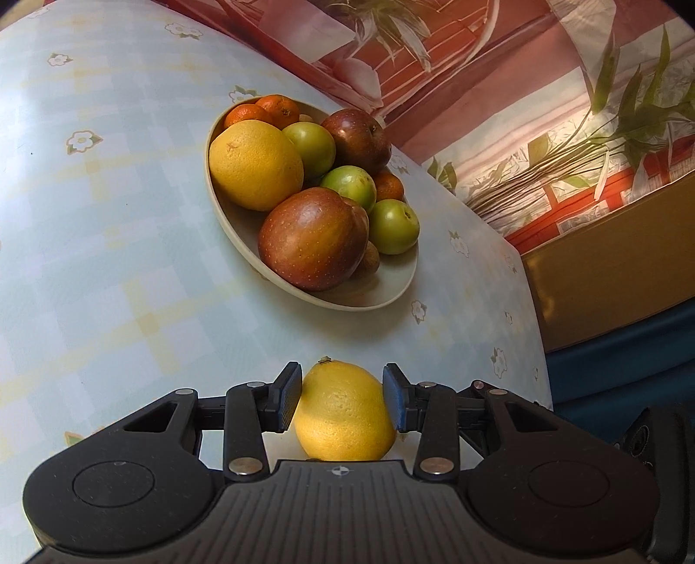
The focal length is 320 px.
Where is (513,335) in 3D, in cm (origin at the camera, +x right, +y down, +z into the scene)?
(25.1, 6.1, 42.1)

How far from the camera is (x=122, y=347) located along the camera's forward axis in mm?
131

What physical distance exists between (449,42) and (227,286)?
44.3 cm

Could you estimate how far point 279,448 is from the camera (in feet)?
0.534

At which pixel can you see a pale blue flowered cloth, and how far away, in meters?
(109, 282), 0.136 meters

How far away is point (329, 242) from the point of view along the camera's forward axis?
166 mm

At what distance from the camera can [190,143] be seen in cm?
19.6

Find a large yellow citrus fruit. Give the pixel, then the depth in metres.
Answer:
[343,412], 0.136 metres

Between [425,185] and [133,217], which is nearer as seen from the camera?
[133,217]

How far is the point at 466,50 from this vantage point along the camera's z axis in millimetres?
341

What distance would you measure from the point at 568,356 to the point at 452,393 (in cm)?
88.6

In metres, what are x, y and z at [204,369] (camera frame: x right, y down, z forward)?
(-0.071, 0.040, 0.156)

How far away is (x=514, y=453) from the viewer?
0.058 m

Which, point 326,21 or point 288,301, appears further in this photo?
point 326,21

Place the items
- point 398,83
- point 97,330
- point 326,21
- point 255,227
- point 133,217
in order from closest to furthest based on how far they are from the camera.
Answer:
point 97,330 → point 133,217 → point 255,227 → point 326,21 → point 398,83

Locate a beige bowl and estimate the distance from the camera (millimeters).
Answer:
(391, 286), 250 millimeters

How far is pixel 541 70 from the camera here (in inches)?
13.27

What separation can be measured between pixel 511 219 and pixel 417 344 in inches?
20.54

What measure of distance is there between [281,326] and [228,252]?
0.056m

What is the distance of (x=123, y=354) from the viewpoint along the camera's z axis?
0.130 metres
